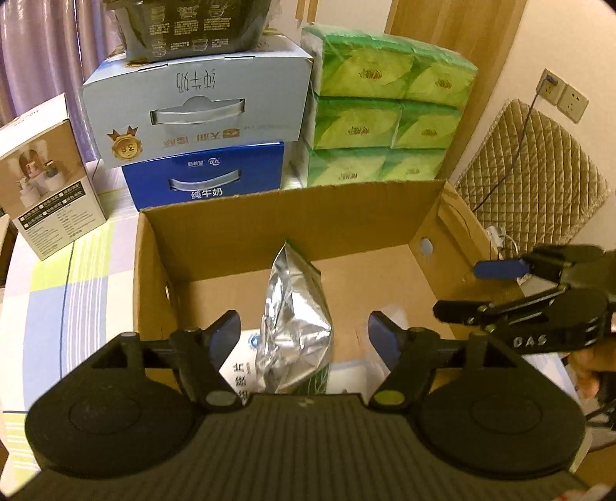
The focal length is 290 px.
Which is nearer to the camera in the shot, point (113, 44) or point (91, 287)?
point (91, 287)

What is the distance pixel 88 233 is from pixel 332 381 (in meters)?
0.398

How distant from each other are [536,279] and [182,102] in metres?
1.051

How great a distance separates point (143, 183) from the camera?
346 millimetres

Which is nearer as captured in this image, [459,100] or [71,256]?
[71,256]

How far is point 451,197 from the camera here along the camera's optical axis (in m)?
0.306

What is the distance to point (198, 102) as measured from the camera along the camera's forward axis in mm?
287

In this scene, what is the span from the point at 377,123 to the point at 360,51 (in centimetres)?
11.6

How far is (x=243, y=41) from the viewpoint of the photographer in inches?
10.51

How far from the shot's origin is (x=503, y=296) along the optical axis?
0.246m

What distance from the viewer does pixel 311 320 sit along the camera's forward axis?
0.264m

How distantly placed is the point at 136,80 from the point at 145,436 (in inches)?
12.92

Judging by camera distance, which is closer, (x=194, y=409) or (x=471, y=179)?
(x=194, y=409)

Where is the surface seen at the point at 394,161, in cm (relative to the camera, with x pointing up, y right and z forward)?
(14.0, 14.6, 44.5)

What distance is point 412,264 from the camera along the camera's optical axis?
392 millimetres

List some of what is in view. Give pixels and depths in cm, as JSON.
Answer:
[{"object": "foil pouch", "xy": [296, 320], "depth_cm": 26.2}]

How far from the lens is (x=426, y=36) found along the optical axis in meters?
0.482

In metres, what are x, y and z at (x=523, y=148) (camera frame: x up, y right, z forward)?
(0.287, 0.640, 0.628)
